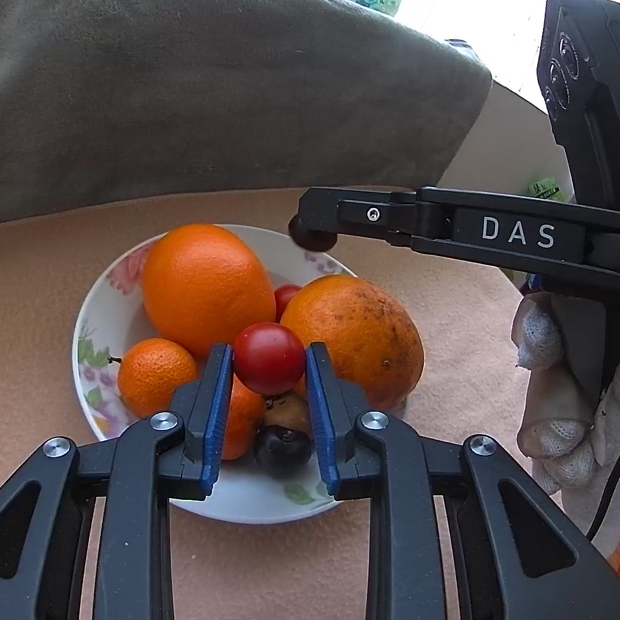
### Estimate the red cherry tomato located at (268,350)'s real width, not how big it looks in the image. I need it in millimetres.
24 millimetres.

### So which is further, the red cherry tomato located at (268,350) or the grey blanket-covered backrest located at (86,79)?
The grey blanket-covered backrest.

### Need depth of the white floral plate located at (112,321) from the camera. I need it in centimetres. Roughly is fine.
17 centimetres.

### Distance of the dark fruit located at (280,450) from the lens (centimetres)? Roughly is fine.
13 centimetres.

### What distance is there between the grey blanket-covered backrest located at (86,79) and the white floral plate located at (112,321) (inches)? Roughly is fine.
5 inches.

